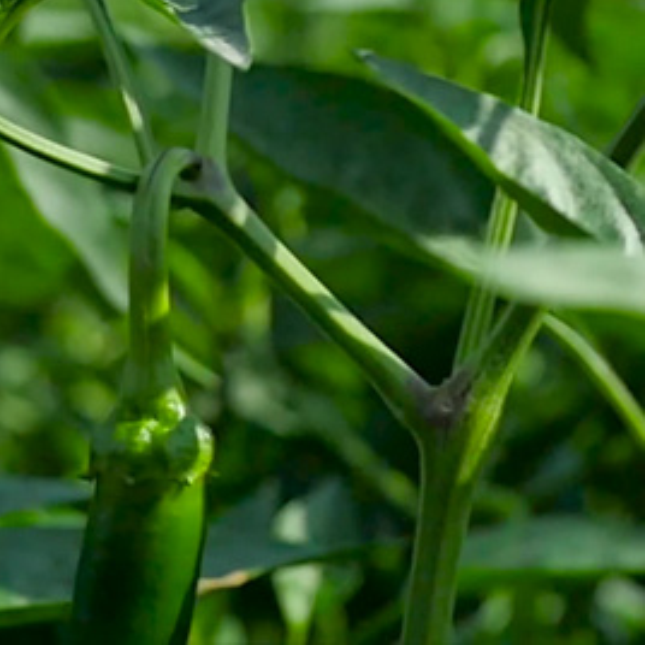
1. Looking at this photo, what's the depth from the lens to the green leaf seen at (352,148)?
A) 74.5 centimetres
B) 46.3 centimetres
B
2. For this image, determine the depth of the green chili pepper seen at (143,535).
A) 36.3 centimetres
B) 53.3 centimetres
A
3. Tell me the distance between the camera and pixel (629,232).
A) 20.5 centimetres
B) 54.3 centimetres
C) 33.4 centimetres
C
